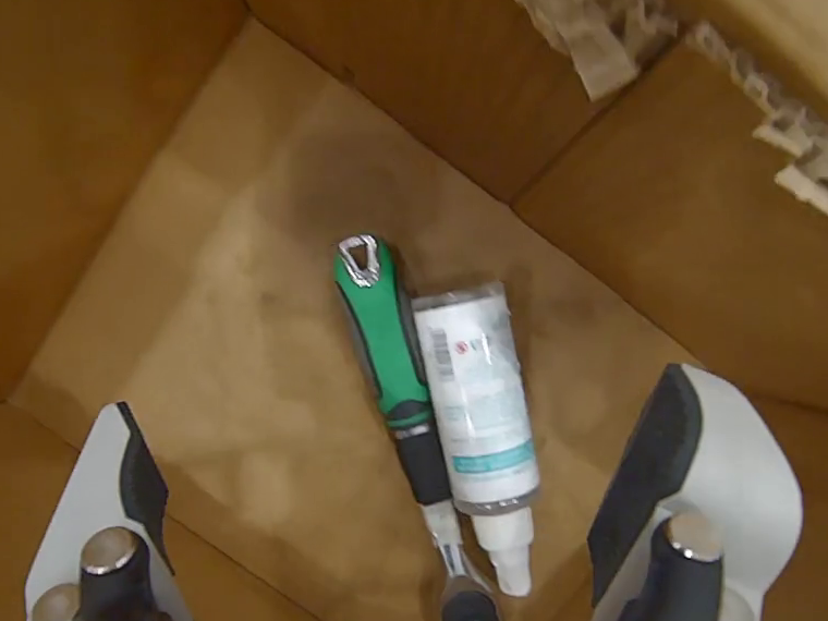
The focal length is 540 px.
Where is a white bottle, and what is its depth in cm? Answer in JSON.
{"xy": [465, 328], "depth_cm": 20.9}
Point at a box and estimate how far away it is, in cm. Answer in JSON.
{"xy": [83, 64], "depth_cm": 17.2}
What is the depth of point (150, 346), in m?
0.26
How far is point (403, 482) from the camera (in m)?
0.26
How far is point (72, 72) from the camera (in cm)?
17.0
